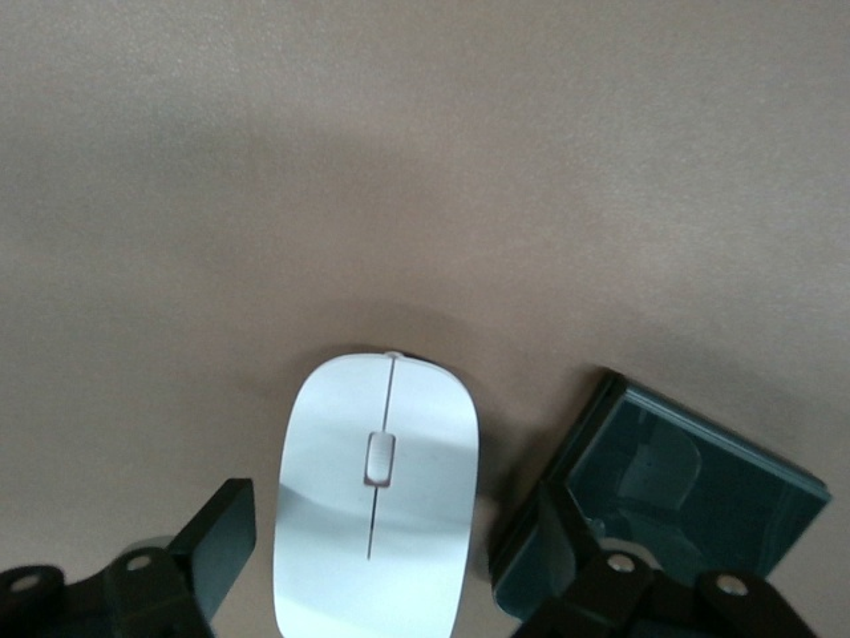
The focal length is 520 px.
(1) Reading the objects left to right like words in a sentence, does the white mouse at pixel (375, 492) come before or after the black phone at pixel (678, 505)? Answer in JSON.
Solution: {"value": "before"}
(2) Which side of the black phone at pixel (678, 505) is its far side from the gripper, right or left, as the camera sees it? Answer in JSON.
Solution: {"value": "right"}
